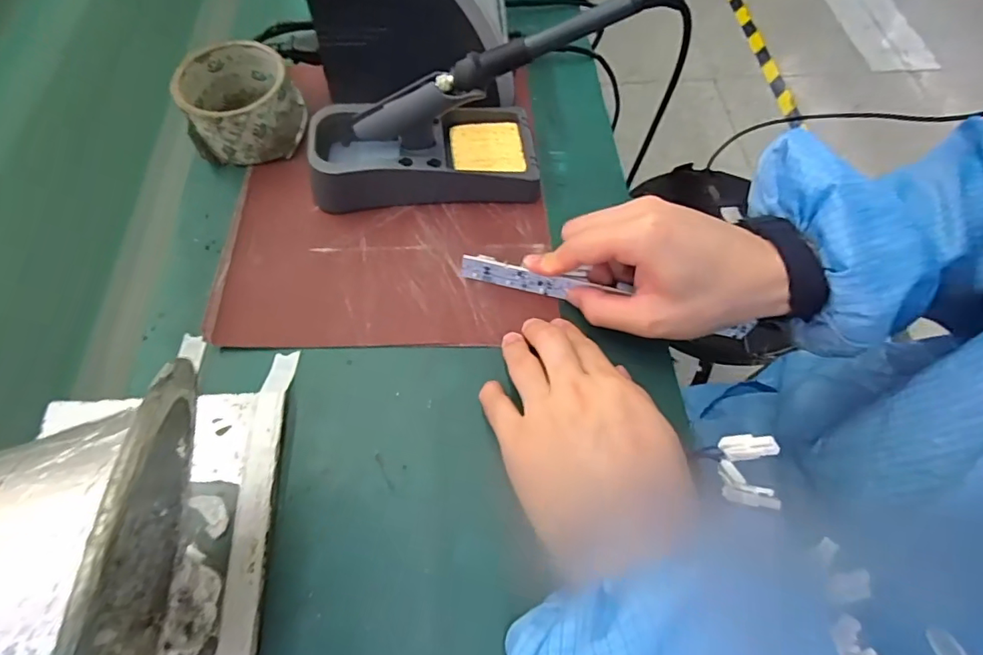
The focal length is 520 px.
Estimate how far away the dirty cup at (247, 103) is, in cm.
41.4
